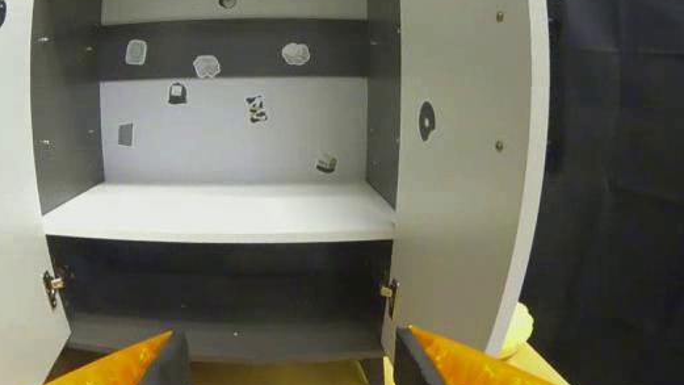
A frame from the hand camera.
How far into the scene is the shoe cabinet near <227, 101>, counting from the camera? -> Somewhere near 72.3 centimeters.
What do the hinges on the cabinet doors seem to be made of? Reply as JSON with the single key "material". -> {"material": "metal"}
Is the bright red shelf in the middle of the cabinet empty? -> The shelf is empty, but it is white rather than bright red.
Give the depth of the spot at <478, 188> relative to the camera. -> It's 31.7 centimeters away.
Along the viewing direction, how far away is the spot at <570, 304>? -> The depth is 110.8 centimeters.
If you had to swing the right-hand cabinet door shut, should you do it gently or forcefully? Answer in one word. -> Gently
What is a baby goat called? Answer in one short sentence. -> A baby goat is called a kid.
